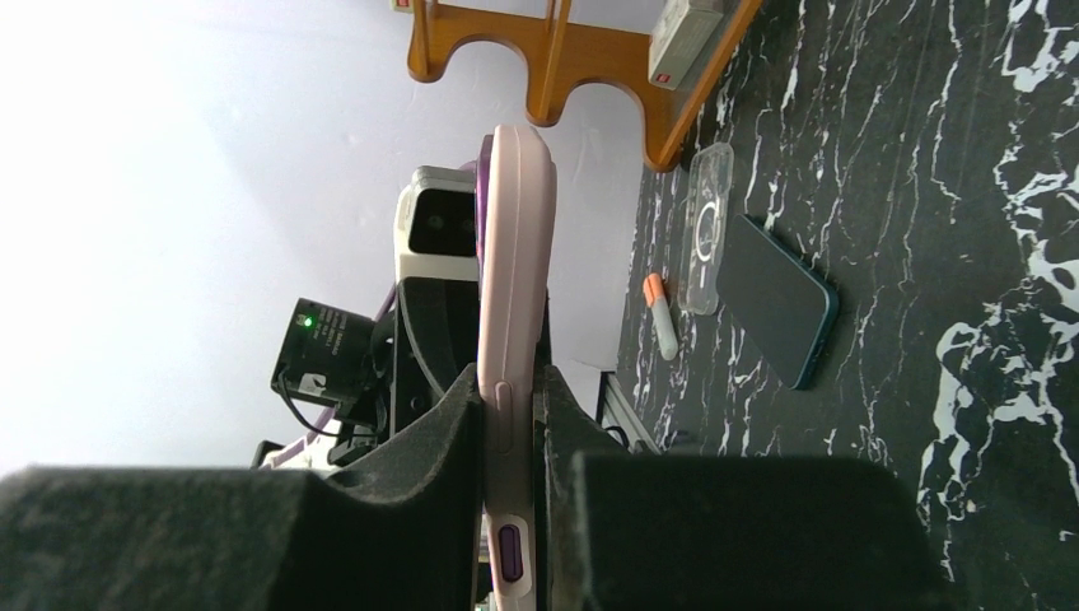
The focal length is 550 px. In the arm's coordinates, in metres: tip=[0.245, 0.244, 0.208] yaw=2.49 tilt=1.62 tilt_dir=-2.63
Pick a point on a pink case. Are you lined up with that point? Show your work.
Pink case: at (515, 229)
Going straight down, the gripper lands: right of the image
Error right in the image ≈ 0.048 m, ignoring height (the point only appears left of the landing spot because of the viewpoint)
Error up in the image ≈ -0.022 m
Image right, in the arm's axes = (cos(yaw), sin(yaw)) = (cos(2.49), sin(2.49)) = (-0.795, 0.606)
Image up, in the arm's axes = (-sin(yaw), cos(yaw)) = (-0.606, -0.795)
Move = error right × image right + error up × image up = 0.048 × (-0.795, 0.606) + (-0.022) × (-0.606, -0.795) = (-0.025, 0.047) m
New position = tip + move = (0.245, 0.244) + (-0.025, 0.047) = (0.220, 0.291) m
Distance to move = √((-0.025)² + 0.047²) = 0.053 m
Lined up (within 0.02 m)? 0.053 ≥ 0.02, so no
